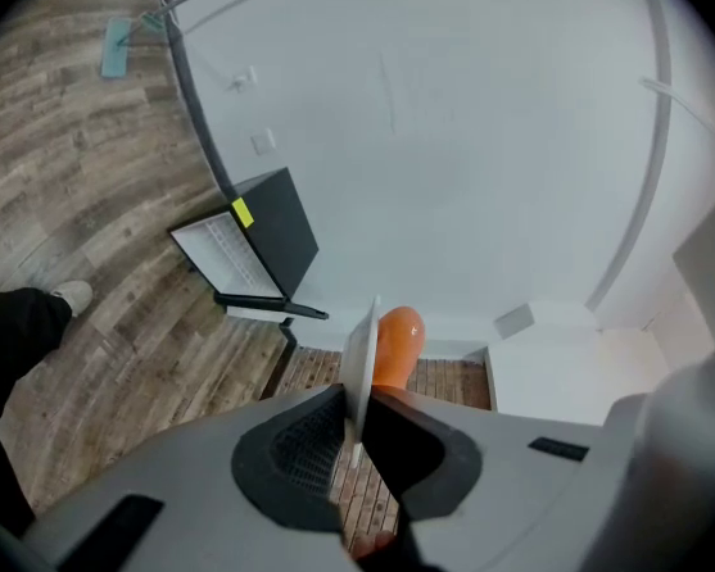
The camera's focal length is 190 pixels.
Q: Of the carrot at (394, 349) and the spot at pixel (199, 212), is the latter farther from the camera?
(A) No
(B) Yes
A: B
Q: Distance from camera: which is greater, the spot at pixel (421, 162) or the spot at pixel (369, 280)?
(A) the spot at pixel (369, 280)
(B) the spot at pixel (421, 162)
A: A
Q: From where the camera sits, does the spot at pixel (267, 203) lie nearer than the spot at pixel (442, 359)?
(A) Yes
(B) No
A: A
